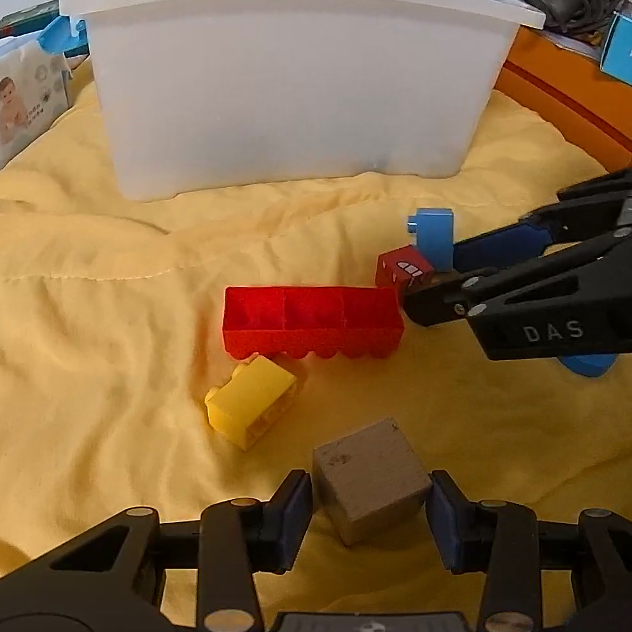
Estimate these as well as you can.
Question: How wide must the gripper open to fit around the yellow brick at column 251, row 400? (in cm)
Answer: 2.4 centimetres

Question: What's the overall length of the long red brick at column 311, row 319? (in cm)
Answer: 7.4 centimetres

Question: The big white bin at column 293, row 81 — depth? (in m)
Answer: 0.222 metres

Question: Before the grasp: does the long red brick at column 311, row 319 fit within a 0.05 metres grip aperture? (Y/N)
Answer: Y

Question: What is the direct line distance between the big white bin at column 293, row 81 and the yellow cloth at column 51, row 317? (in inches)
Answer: 6.9 inches

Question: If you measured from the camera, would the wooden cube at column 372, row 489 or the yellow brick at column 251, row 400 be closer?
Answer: the wooden cube

